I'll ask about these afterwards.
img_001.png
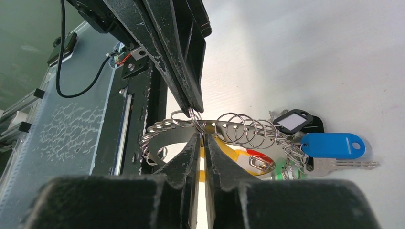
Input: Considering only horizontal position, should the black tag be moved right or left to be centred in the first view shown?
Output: left
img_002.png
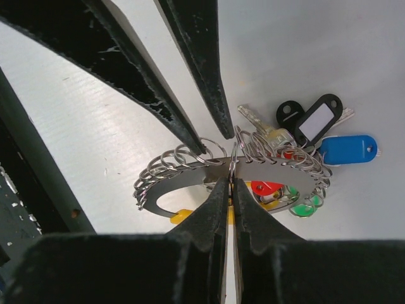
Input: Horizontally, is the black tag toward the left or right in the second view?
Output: right
